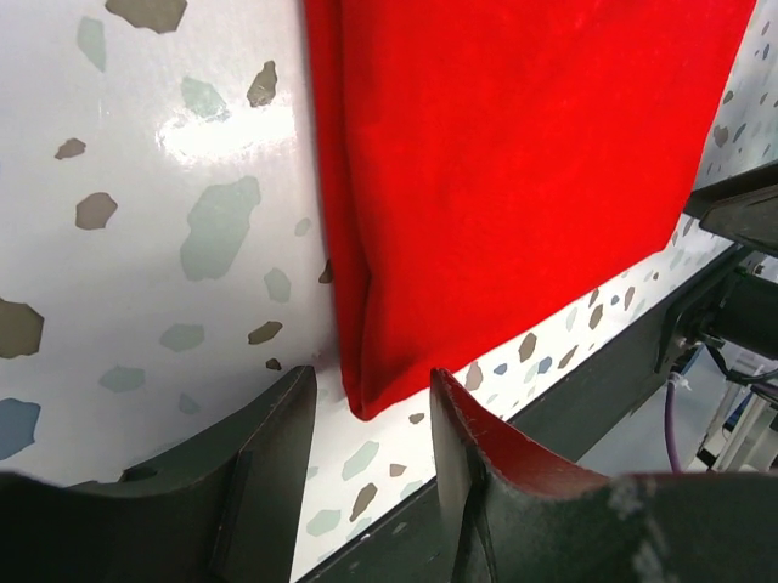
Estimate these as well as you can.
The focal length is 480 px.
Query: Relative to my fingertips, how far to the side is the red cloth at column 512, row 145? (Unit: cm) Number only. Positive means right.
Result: 4.5
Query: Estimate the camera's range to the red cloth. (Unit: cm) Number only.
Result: 14.8
